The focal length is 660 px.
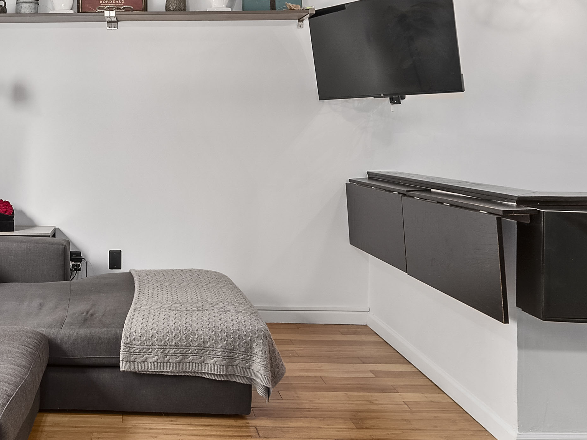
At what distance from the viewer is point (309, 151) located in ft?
14.5

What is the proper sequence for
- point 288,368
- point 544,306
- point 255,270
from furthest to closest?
point 255,270 > point 288,368 > point 544,306

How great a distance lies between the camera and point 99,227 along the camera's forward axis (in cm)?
418

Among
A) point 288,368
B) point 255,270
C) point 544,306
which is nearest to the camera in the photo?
point 544,306

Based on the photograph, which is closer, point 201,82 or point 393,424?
point 393,424

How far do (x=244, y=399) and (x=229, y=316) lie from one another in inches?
13.6

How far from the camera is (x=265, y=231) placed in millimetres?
4430

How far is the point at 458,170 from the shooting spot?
4644 millimetres

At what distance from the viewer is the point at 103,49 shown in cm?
404

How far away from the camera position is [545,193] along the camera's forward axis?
111 inches

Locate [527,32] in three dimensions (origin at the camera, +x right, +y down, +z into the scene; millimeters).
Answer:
(1413, -1216, 4640)

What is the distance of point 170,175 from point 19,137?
3.33ft

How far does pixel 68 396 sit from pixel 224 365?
0.69m

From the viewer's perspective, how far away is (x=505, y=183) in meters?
4.72

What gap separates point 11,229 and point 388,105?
2.50 meters

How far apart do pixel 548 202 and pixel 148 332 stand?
5.26 feet

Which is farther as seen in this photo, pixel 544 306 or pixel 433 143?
pixel 433 143

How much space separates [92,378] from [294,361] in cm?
126

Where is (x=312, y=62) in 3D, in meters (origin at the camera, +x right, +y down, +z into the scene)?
(0.10, -1.02, 4.38)

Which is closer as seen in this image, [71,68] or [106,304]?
[106,304]

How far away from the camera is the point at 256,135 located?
14.3 feet

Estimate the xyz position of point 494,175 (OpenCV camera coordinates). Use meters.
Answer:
(1.21, -0.31, 4.72)

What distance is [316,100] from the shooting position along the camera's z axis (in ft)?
14.4
